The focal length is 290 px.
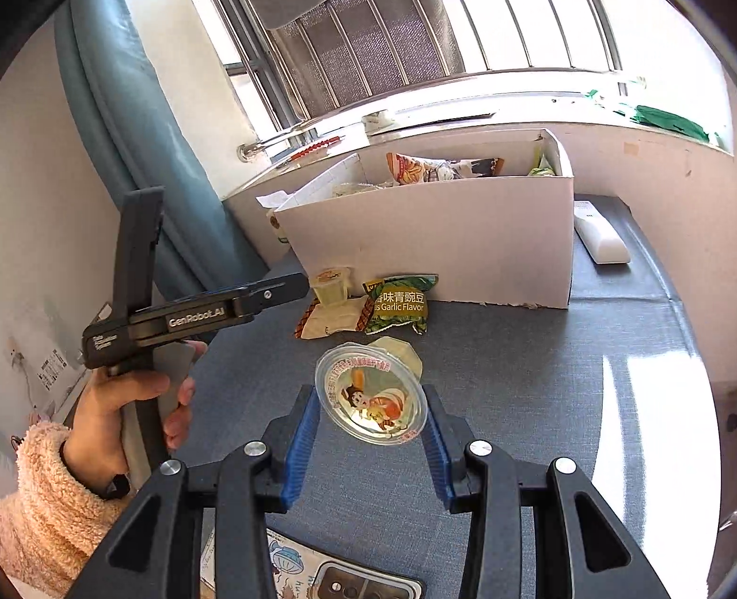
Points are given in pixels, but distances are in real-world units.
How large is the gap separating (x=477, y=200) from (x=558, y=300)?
0.369ft

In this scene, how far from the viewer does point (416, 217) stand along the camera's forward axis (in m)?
0.228

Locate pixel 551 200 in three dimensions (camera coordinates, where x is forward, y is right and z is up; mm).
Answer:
(165, 126, 70)

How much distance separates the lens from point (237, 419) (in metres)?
0.247

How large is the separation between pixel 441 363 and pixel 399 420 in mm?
128

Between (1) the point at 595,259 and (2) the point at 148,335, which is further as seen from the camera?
(1) the point at 595,259

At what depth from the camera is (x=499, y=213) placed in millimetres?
193

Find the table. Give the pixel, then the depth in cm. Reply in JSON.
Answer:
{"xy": [536, 393], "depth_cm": 17.4}

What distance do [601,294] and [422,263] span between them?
0.178 m

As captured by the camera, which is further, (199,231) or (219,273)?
(219,273)

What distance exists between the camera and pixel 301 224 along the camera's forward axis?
0.952 ft

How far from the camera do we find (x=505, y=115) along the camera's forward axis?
405mm

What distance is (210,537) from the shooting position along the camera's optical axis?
149 millimetres

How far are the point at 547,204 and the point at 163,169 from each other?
0.724m

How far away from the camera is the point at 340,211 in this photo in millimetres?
256

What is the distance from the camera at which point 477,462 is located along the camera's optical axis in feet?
0.227

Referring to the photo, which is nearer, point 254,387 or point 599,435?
point 599,435

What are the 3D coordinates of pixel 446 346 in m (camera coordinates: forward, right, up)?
(0.236, 0.065, -0.039)
